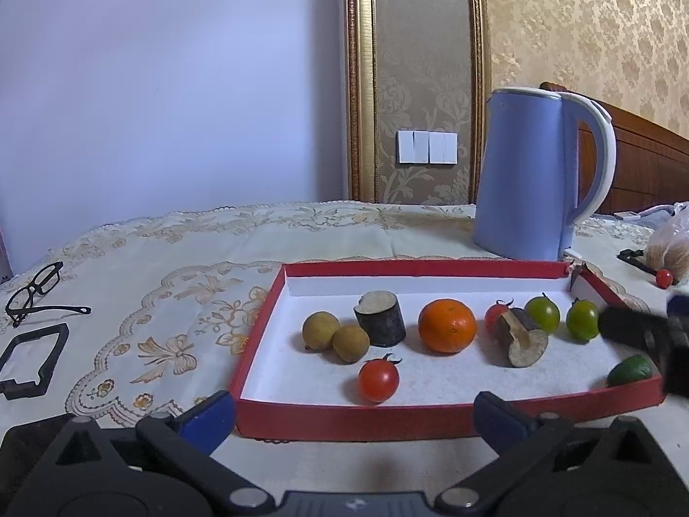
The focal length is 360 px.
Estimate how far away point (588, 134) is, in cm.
90.8
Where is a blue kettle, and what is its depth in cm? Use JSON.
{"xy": [528, 208], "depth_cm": 41.1}
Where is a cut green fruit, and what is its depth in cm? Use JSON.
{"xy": [632, 370], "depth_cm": 19.5}
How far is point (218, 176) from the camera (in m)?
0.912
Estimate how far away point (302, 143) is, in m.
0.918
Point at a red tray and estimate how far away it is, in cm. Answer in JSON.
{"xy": [565, 385], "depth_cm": 23.2}
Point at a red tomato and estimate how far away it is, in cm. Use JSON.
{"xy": [377, 379], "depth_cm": 21.5}
